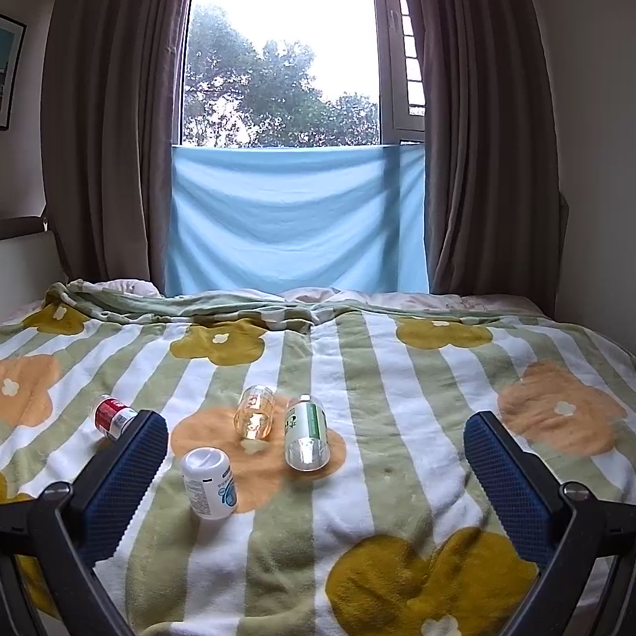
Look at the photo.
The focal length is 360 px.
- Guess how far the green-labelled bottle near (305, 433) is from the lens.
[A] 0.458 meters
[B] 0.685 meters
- [A] 0.458 meters
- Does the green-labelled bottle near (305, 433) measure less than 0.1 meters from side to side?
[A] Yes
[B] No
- [A] Yes
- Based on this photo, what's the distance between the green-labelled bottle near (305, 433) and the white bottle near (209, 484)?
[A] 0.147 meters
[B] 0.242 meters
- [A] 0.147 meters
